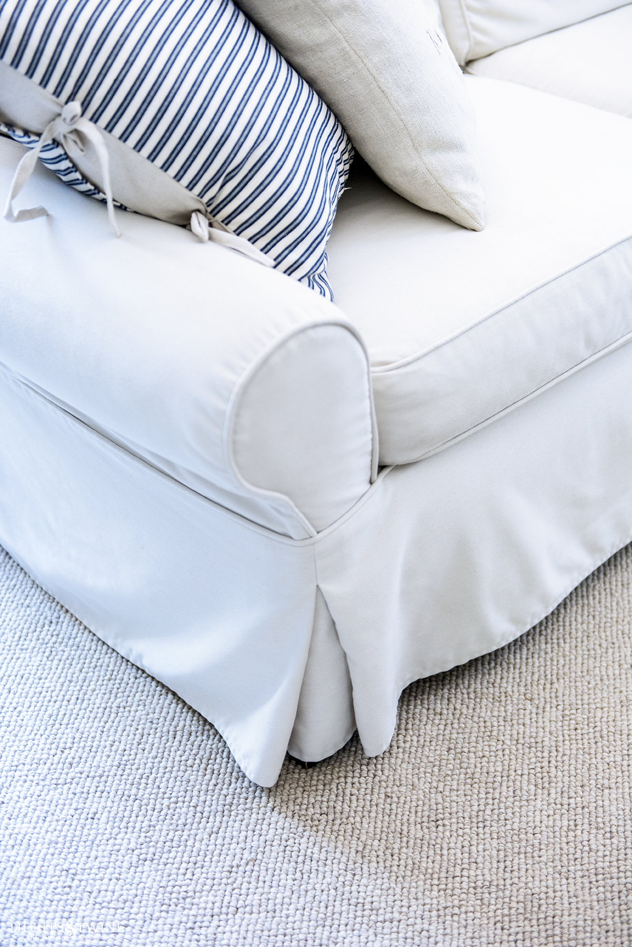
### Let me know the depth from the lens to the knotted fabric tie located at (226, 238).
about 1.40 m

